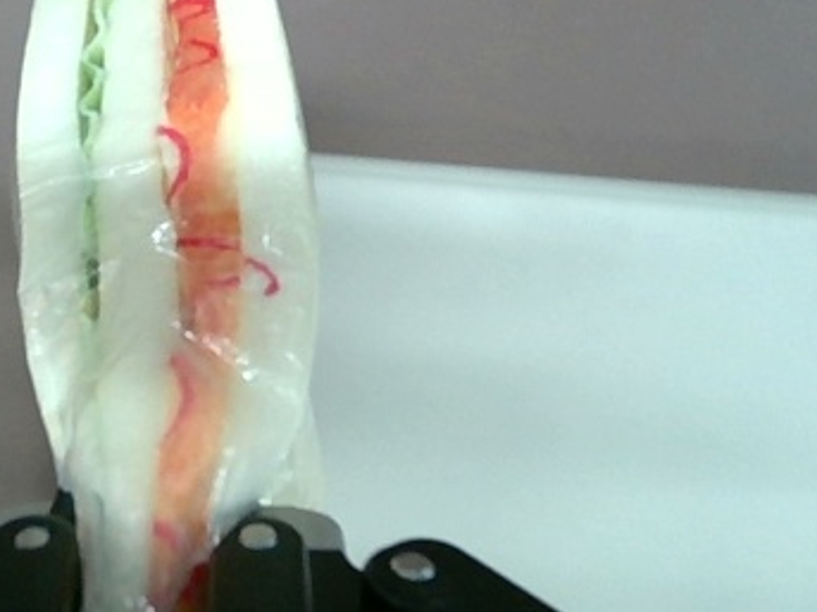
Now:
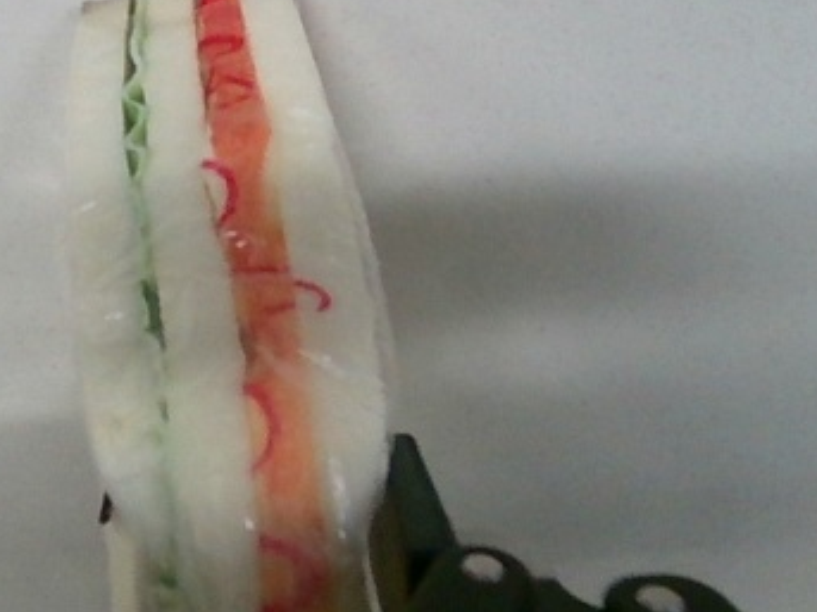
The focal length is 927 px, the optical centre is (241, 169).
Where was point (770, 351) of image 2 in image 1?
[785, 522]
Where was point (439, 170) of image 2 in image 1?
[652, 405]
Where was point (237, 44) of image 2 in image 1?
moved
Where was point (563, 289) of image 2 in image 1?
[695, 474]
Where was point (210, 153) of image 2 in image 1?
moved
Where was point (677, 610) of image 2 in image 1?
on the gripper
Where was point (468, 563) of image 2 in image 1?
on the gripper
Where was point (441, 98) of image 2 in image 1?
[662, 371]
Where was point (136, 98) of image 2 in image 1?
moved
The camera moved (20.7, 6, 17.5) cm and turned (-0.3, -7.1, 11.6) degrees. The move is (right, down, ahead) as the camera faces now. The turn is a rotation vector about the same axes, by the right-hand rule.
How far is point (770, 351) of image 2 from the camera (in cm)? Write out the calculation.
In image 1: (785, 522)
Lens distortion: small
With the camera's turn undone = (785, 522) rotated by (0.3, 7.1, -11.6) degrees = (1018, 409)
Disparity in x = 1018 − 770 = 248 px
Pixels from centre = 1018 − 241 = 777 px
Depth = (focal length × move right − pixels from centre × move ahead) ÷ disparity = (927 × 20.7 − 777 × 17.5) ÷ 248 = (19188.9 − 13597.5) ÷ 248 = 5591.4 ÷ 248 = 22.5 cm
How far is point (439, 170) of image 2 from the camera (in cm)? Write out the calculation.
In image 1: (652, 405)
Lens distortion: small
With the camera's turn undone = (652, 405) rotated by (0.3, 7.1, -11.6) degrees = (840, 311)
Disparity in x = 840 − 439 = 401 px
Pixels from centre = 840 − 241 = 599 px
Depth = (focal length × move right − pixels from centre × move ahead) ÷ disparity = (927 × 20.7 − 599 × 17.5) ÷ 401 = (19188.9 − 10482.5) ÷ 401 = 8706.4 ÷ 401 = 21.7 cm
